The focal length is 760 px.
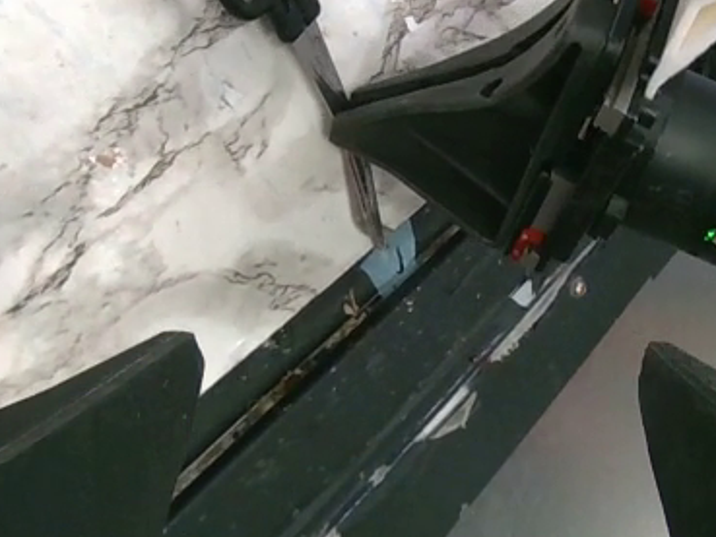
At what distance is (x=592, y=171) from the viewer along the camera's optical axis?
22.3 cm

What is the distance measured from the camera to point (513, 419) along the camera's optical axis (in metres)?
0.406

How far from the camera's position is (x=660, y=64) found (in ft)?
0.663

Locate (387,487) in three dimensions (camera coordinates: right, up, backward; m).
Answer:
(0.014, -0.102, -0.353)

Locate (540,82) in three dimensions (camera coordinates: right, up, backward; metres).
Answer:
(0.055, 0.056, -0.223)

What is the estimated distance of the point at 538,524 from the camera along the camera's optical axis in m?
0.435

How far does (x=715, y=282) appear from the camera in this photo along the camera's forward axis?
53.6cm

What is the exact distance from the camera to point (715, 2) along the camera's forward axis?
18.8 centimetres

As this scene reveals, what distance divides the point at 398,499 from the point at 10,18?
253mm

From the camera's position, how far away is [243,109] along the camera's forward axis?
0.930 feet

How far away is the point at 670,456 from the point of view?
12.1 centimetres

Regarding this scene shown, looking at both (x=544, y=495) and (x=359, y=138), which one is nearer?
(x=359, y=138)

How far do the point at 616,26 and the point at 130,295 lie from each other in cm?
17.9

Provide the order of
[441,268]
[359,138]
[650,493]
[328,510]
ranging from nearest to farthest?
[359,138], [328,510], [441,268], [650,493]

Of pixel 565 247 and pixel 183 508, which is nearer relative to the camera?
pixel 565 247

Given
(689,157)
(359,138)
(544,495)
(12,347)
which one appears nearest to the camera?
(689,157)

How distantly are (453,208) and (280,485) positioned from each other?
135 millimetres

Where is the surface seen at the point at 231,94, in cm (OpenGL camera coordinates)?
(-4.5, 6.3, -28.0)

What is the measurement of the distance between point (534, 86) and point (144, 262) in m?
0.143

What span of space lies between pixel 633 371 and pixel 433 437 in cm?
18.3

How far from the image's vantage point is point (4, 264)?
9.52 inches

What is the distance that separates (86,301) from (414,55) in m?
0.169

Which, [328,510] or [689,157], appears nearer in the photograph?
[689,157]
